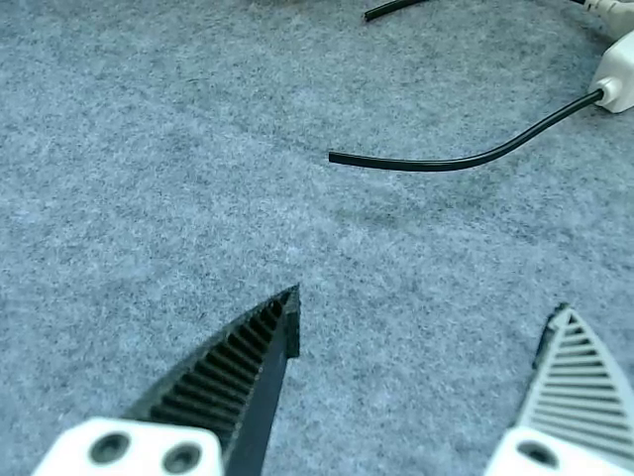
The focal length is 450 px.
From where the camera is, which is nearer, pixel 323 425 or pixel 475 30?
pixel 323 425

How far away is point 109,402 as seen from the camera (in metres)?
0.192

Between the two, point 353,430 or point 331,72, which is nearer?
point 353,430

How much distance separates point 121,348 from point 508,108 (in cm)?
23.4

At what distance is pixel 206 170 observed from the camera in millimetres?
252

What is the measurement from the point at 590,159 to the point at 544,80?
0.056m

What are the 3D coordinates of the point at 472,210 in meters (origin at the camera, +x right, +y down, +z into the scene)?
(0.077, -0.015, 0.227)

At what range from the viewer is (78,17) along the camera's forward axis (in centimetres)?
34.8

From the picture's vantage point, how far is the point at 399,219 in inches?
8.98

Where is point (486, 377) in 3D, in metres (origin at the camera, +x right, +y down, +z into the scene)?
(0.069, 0.056, 0.184)

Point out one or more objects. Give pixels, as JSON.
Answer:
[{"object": "black cord", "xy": [448, 164]}]

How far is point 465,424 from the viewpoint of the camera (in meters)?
0.175

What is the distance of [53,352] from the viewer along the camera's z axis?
0.208m

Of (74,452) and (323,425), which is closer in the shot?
(74,452)

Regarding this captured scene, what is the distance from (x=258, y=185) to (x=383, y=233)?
2.85 inches

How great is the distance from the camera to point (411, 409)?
0.179 meters

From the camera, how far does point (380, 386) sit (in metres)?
0.185

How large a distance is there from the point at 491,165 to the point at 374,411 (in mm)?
142
